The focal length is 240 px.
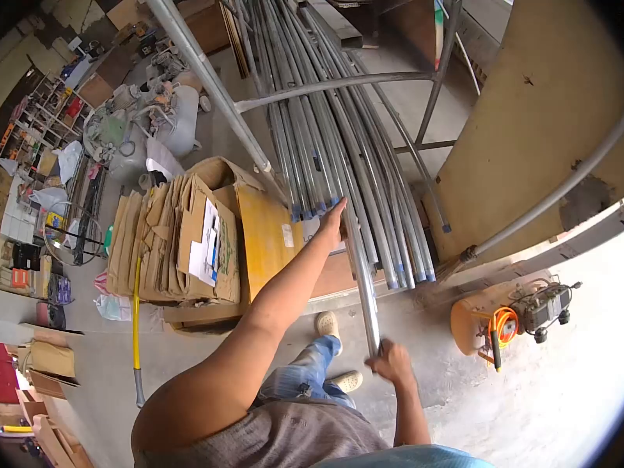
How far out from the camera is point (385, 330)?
4.578 ft

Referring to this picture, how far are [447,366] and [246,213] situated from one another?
56.40 inches

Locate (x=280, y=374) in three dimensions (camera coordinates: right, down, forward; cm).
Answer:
(-9.1, 43.0, 63.5)

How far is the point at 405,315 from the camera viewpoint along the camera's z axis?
1315 mm

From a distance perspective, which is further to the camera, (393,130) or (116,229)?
(393,130)

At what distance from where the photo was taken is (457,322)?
38.48 inches

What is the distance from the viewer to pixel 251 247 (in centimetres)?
84.0

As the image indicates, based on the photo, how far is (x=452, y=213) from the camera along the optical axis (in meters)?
0.912

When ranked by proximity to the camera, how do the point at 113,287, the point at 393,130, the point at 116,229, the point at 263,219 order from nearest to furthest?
the point at 113,287
the point at 116,229
the point at 263,219
the point at 393,130

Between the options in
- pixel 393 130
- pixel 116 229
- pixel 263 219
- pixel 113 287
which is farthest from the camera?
pixel 393 130

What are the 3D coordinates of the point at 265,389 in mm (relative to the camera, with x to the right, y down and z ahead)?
(-127, 441, 565)

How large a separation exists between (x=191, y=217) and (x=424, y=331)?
1.369 meters

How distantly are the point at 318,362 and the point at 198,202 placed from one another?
2.256ft

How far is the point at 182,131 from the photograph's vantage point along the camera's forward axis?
139.3 cm

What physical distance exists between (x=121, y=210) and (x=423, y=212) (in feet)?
4.568

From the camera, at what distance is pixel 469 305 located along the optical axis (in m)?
0.944

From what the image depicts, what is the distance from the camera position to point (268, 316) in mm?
383

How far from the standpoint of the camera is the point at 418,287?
1276 millimetres

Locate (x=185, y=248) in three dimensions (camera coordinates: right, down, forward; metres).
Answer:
(-0.302, 0.036, 0.514)

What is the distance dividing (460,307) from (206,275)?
3.752ft

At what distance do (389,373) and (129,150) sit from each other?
1.962 metres

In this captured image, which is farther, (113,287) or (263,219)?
(263,219)

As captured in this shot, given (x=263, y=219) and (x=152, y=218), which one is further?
(x=263, y=219)
